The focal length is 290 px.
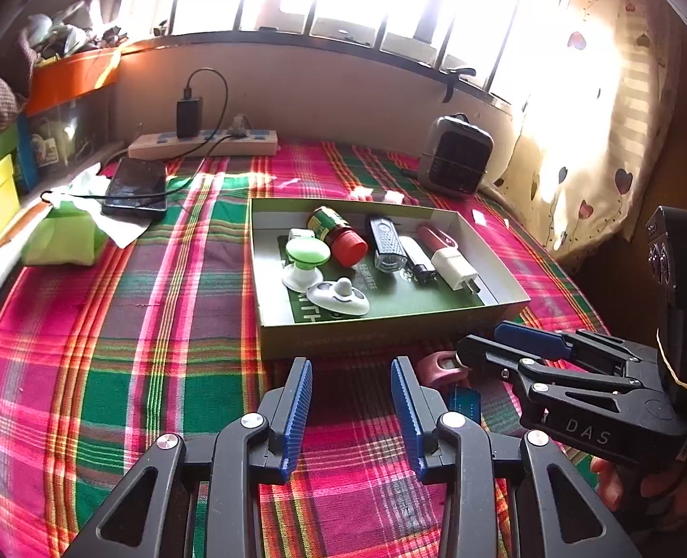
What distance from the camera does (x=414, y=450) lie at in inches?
2.75

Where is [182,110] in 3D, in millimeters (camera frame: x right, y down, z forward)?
(-254, -269, 345)

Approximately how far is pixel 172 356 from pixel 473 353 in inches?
7.34

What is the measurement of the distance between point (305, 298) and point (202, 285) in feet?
0.273

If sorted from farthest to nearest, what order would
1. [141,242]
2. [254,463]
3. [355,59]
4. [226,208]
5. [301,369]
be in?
1. [355,59]
2. [226,208]
3. [141,242]
4. [301,369]
5. [254,463]

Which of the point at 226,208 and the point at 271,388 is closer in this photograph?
the point at 271,388

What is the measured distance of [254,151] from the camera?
41.4cm

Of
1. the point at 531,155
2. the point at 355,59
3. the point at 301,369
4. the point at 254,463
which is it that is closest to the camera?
the point at 254,463

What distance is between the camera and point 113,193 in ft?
0.730

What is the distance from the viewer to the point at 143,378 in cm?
14.2

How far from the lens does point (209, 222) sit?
25.8cm

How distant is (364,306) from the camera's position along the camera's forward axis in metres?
0.202

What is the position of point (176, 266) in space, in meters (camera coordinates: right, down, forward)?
(-0.142, -0.012, 0.216)

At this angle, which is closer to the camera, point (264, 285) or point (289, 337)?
point (289, 337)

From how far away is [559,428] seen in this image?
0.251ft

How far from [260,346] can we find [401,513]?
0.129 metres

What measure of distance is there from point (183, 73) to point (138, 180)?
0.310m

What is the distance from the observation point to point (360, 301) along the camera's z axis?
201mm

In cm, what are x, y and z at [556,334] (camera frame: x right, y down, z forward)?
(14.2, 3.6, 15.1)

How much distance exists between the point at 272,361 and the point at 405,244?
183 mm

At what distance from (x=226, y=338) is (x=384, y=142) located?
0.549 m

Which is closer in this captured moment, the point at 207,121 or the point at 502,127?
the point at 207,121

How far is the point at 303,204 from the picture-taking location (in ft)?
0.879
